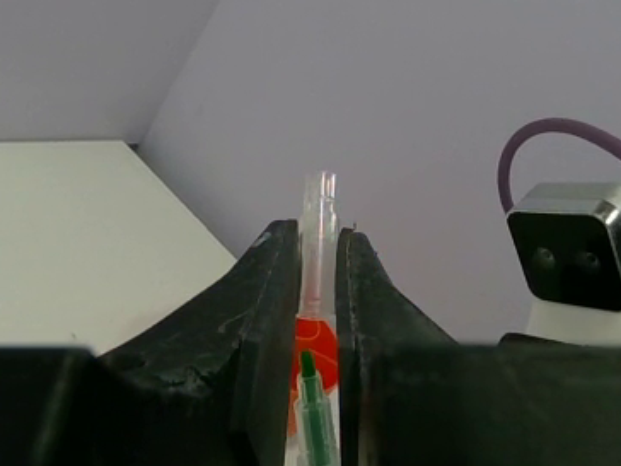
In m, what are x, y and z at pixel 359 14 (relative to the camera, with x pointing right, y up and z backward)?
(0.061, 0.272, -0.811)

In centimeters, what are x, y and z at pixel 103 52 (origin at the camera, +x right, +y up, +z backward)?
(-25.7, 22.6, -82.8)

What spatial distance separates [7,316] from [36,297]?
0.129 feet

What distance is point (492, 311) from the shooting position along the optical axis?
78.4cm

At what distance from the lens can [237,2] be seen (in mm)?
898

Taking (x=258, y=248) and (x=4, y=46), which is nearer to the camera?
(x=258, y=248)

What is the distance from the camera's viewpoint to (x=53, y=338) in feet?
2.07

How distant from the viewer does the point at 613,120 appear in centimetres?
68.3

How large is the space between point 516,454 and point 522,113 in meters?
0.75

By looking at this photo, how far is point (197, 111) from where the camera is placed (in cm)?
96.1

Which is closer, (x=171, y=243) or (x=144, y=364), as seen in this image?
(x=144, y=364)

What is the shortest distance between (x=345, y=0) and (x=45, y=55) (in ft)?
1.19

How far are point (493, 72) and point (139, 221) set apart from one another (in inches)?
18.47

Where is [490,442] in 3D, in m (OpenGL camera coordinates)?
(0.008, -0.010, -0.032)

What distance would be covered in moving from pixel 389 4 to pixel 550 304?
24.20 inches

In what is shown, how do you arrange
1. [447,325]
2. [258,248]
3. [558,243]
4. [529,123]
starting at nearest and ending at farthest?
[258,248] < [558,243] < [529,123] < [447,325]

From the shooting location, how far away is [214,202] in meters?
0.97

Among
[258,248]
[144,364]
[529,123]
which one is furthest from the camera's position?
[529,123]

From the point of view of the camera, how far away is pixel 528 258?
25.4cm

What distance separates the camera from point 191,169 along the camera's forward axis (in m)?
0.98

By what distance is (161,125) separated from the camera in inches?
39.29

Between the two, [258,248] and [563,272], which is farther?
[563,272]

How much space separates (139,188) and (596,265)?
75.9 centimetres
